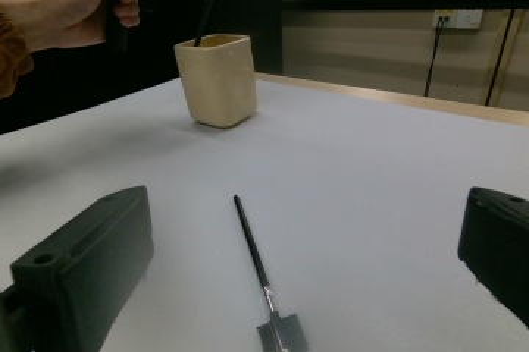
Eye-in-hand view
how wide the cream square cup @ column 216, row 65 is? No need to be exact.
96 millimetres
